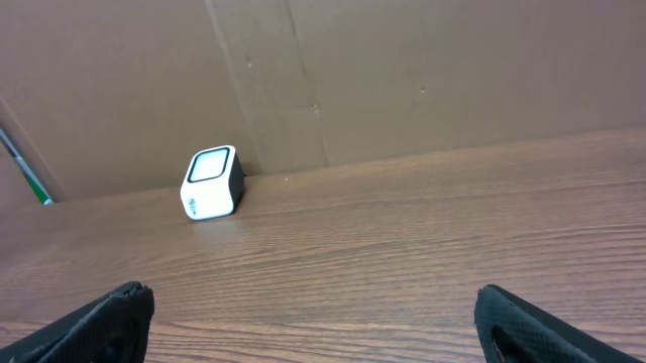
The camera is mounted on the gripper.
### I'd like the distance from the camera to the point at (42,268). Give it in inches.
~21.8 in

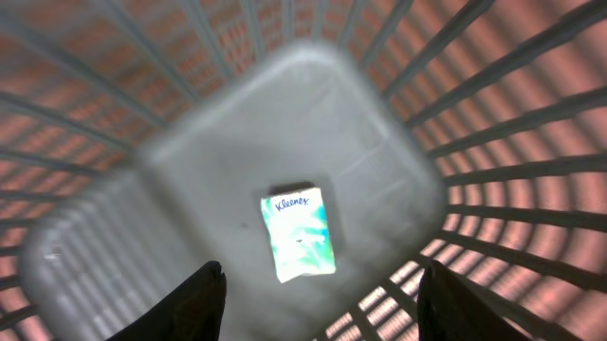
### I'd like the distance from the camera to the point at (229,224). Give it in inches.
~11.4 in

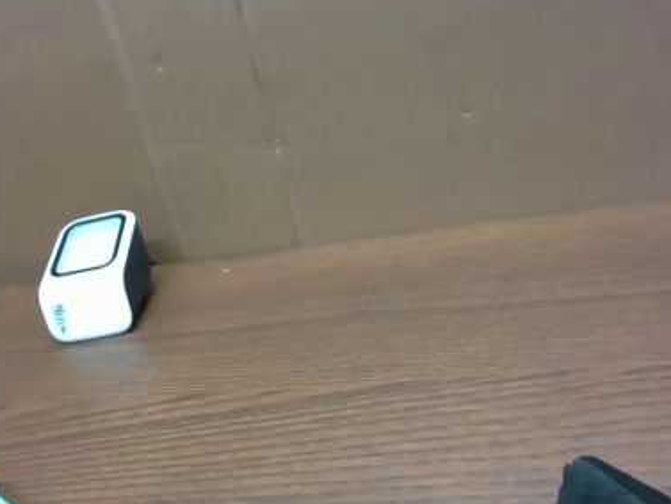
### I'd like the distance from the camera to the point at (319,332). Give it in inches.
~19.1 in

